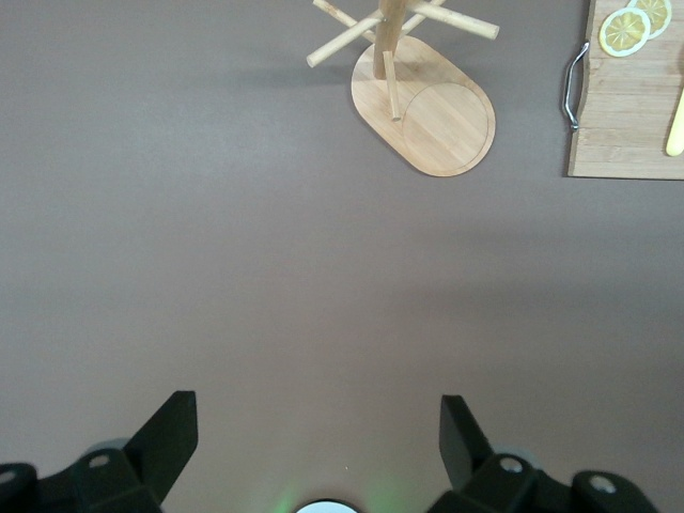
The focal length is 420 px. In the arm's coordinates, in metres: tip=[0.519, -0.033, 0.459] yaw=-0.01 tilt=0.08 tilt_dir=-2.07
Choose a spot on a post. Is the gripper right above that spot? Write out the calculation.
Post: at (388, 27)
Going straight down, the gripper lands at: (349, 253)
Offset right in the image: about 0.046 m
Offset up in the image: about 0.237 m
Image right, in the arm's axes = (cos(yaw), sin(yaw)) = (cos(-0.01), sin(-0.01)) = (1.000, -0.010)
Image up, in the arm's axes = (-sin(yaw), cos(yaw)) = (0.010, 1.000)
Move = offset right * image right + offset up * image up = 0.046 * (1.000, -0.010) + 0.237 * (0.010, 1.000) = (0.048, 0.237) m
New position = tip + move = (0.519, -0.033) + (0.048, 0.237) = (0.567, 0.204) m
Distance to move = sqrt(0.048^2 + 0.237^2) = 0.242 m
Lined up (within 0.02 m)? 0.242 >= 0.02, so no
